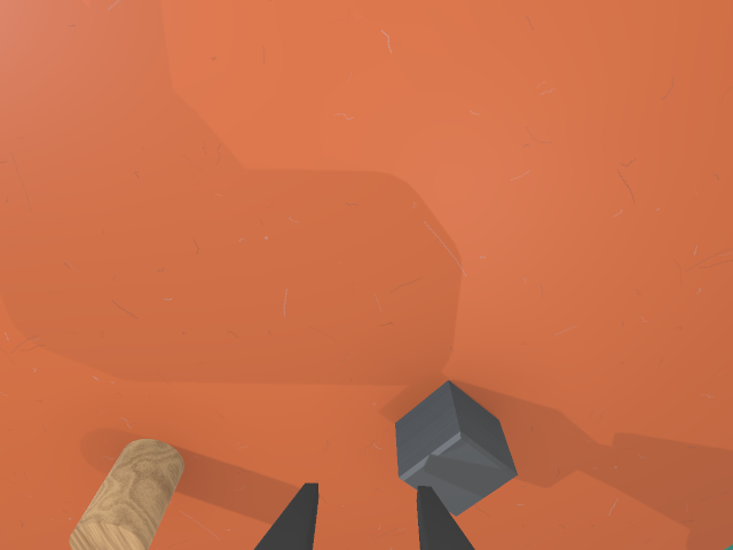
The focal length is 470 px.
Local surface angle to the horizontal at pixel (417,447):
90 deg
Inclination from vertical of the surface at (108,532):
90 deg
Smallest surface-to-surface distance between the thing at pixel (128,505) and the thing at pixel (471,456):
3.8 inches
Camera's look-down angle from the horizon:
64 deg
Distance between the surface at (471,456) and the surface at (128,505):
5.0 inches
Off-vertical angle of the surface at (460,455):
90 deg
